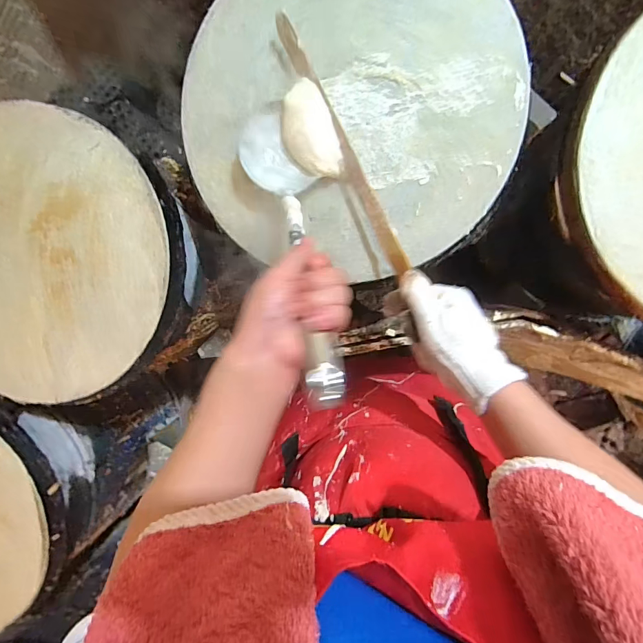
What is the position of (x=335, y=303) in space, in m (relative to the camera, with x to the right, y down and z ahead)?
(0.010, -0.013, 0.295)

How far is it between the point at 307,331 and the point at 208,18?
416mm

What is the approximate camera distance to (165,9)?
107.8cm

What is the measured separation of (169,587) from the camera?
0.667 ft

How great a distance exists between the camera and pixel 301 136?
42.7cm

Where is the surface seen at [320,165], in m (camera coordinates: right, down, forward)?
(-0.002, -0.168, 0.430)

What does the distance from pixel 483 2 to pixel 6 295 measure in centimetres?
66.8

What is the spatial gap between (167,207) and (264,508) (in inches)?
16.06

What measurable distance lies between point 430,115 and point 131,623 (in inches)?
19.56

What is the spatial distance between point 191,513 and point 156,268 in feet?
1.12

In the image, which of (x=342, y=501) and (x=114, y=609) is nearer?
(x=114, y=609)

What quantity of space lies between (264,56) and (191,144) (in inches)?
5.07

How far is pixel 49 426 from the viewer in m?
0.64

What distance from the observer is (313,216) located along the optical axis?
1.508ft

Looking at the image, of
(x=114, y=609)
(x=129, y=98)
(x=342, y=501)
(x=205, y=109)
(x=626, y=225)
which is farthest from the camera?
(x=129, y=98)

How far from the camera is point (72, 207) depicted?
499 mm

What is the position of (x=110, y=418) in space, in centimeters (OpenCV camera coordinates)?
(-41.0, 18.9, 75.1)

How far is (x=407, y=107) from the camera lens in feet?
1.44

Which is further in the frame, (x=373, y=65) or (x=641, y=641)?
(x=373, y=65)

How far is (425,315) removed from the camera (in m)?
0.38

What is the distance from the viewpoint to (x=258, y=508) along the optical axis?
229mm

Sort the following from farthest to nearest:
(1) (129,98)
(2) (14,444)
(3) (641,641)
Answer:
1. (1) (129,98)
2. (2) (14,444)
3. (3) (641,641)
